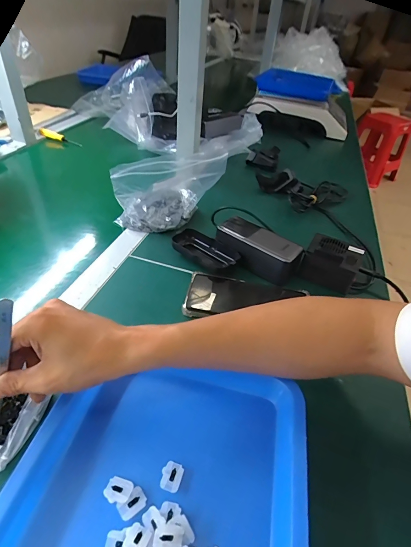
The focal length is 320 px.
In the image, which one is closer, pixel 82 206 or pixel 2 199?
pixel 2 199

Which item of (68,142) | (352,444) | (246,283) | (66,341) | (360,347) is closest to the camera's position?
(66,341)

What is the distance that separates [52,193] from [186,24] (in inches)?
24.17

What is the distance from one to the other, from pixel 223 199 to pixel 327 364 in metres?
0.46

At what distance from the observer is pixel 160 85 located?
1.19 meters

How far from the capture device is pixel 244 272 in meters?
0.47

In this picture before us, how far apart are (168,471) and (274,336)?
0.481 ft

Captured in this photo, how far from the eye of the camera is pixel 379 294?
0.48 m

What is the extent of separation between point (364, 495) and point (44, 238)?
100.5 cm

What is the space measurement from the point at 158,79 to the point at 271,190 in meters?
0.81

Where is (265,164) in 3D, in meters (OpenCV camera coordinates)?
(0.158, -0.287, 0.832)

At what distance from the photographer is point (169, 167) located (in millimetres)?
433

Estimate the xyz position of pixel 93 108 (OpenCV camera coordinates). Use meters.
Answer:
(-0.366, -0.538, 1.035)

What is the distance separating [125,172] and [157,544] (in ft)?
1.21

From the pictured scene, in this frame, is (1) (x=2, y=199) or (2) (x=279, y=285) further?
(1) (x=2, y=199)

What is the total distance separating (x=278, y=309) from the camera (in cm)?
29.0

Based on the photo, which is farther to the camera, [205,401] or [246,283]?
[246,283]

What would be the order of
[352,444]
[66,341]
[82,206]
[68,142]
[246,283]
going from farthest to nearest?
[82,206] → [68,142] → [246,283] → [352,444] → [66,341]

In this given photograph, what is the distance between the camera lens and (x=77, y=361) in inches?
9.57

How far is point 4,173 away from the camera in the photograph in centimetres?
86.9

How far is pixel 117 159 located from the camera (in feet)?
3.01

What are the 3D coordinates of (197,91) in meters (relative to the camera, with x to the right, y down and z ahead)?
(-0.016, -0.351, 0.612)

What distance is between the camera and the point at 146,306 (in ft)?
1.40
